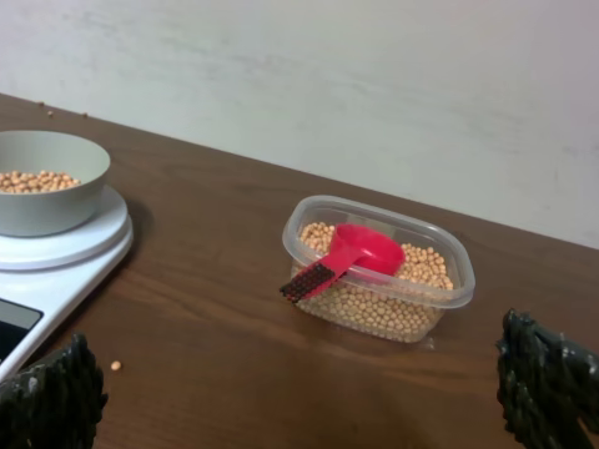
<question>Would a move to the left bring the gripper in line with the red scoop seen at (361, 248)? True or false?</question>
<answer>false</answer>
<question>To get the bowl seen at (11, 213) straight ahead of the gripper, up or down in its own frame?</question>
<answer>Shift down.</answer>
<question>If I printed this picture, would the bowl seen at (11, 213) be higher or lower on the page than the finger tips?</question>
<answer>In the picture, the bowl seen at (11, 213) appears higher than the finger tips.</answer>
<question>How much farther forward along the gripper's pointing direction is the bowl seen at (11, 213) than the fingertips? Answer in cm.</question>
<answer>19.0cm more.</answer>
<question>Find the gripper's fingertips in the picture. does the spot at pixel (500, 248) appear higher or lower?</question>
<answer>In the picture, the spot at pixel (500, 248) appears higher than the gripper's fingertips.</answer>
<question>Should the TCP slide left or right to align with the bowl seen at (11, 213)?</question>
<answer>Going by the photo, left.</answer>
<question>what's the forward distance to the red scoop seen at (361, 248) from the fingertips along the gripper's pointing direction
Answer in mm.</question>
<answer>236mm ahead.</answer>
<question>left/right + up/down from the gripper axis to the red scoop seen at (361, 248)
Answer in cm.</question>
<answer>It's 6.2cm to the right and 9.4cm down.</answer>
